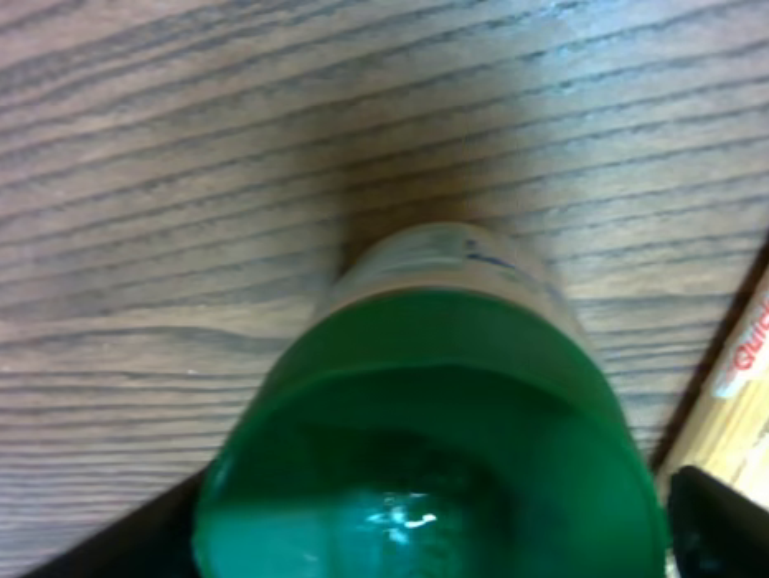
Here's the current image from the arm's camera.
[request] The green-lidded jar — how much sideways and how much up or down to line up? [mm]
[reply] Left: 4 mm and up: 23 mm
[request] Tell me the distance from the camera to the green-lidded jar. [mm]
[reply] 67 mm
